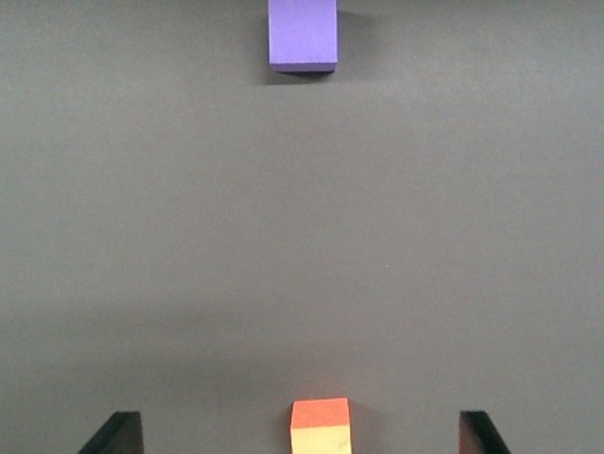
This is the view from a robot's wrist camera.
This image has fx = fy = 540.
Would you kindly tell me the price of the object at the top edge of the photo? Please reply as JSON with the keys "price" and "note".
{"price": null, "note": "The price can't be told from the photo."}
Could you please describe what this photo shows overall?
The photo looks down on a plain grey surface with a purple block at the top edge and a block with orange and pale yellow faces at the bottom edge. Two dark gripper fingers show in the lower corners, on either side of the lower block. The space between the two blocks is empty.
Report the point-to-point distance between the purple block at (x=302, y=30) and the orange block at (x=322, y=442). In centimetres, please.
Best guess: 40.4 centimetres.
Could you estimate how far the spot at (x=375, y=60) is from the camera in centimetres?
Roughly 54.7 centimetres from the viewpoint.
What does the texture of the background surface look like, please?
Mostly plain, with a fine grain
